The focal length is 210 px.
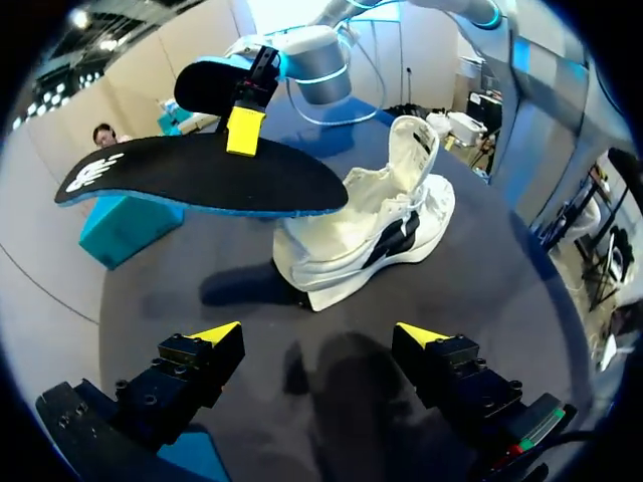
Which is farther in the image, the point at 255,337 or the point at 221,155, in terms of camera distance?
the point at 255,337

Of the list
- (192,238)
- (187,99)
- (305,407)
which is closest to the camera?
(187,99)

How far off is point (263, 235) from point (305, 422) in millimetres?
284

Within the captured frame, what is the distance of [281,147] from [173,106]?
1.879m

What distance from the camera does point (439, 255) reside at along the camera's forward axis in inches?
10.84

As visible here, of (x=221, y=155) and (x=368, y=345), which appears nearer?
(x=221, y=155)

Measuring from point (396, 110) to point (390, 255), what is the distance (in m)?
2.465

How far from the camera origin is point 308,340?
0.787ft

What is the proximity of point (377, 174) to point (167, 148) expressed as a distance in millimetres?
211

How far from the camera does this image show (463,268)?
0.843 ft

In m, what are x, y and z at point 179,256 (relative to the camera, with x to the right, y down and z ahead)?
(-0.273, 0.021, 0.349)

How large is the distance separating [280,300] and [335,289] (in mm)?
78

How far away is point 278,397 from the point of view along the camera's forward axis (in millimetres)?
203

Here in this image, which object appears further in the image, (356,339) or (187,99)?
(356,339)

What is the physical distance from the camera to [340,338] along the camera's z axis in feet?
0.776

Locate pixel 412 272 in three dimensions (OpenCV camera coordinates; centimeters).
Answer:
(12.7, 3.7, 26.9)

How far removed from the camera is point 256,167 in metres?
0.129

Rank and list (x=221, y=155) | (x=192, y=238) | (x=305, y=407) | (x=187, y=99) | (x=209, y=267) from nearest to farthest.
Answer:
(x=221, y=155), (x=187, y=99), (x=305, y=407), (x=209, y=267), (x=192, y=238)

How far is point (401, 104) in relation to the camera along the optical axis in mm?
1985

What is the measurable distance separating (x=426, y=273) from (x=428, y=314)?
59 mm

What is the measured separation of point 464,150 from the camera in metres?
1.643

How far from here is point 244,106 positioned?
0.129 m

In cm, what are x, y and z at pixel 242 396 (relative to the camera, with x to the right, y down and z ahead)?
(-9.6, 18.8, 20.5)
